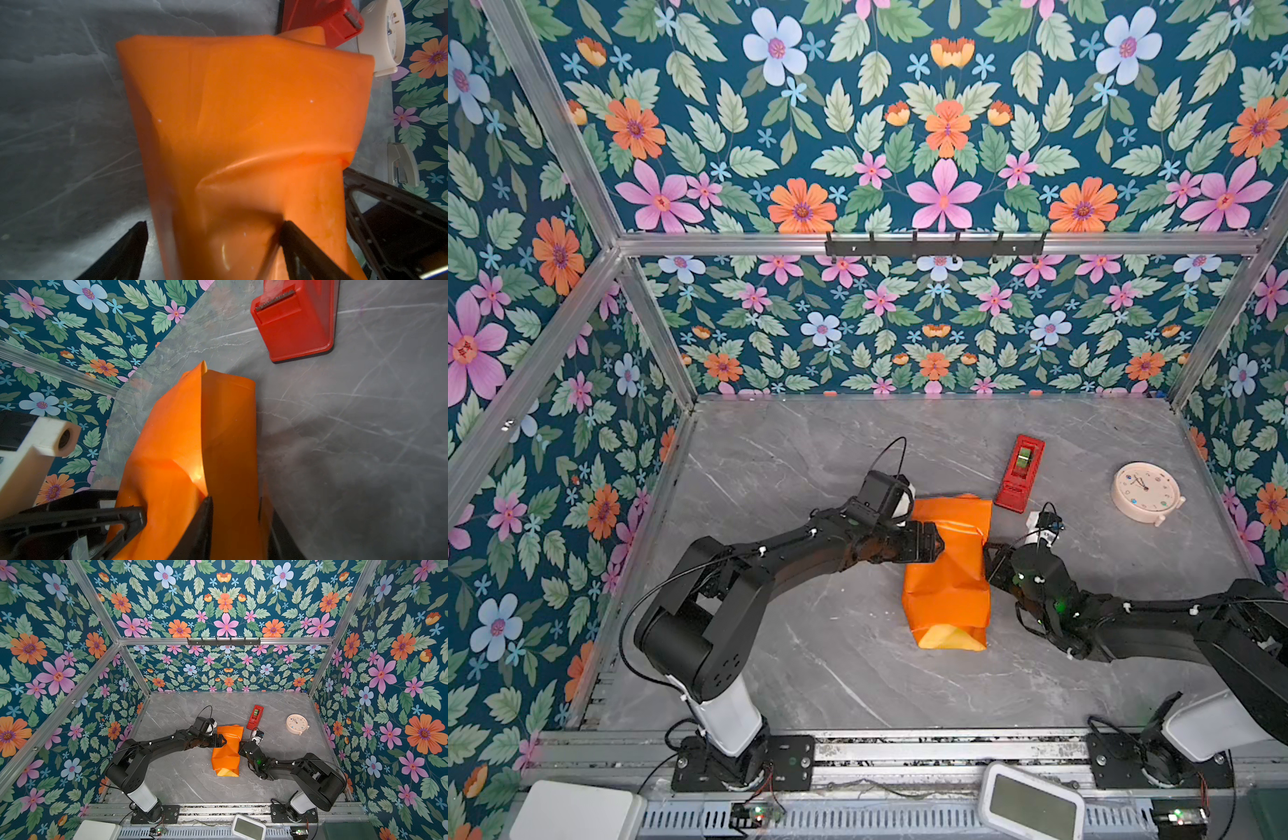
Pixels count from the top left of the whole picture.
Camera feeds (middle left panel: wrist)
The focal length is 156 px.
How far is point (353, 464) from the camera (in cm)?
11.2
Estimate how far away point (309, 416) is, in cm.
14.1
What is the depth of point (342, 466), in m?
0.12
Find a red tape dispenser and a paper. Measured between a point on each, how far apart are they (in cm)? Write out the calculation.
Red tape dispenser: pixel (295, 321), depth ≈ 12.4 cm
Paper: pixel (194, 438), depth ≈ 11.2 cm
Offset across the image ≈ 11.5 cm
Depth offset = 12.4 - 11.2 = 1.2 cm
Distance = √(offset across the image² + depth offset²) = √(11.5² + 1.2²) = 11.6 cm
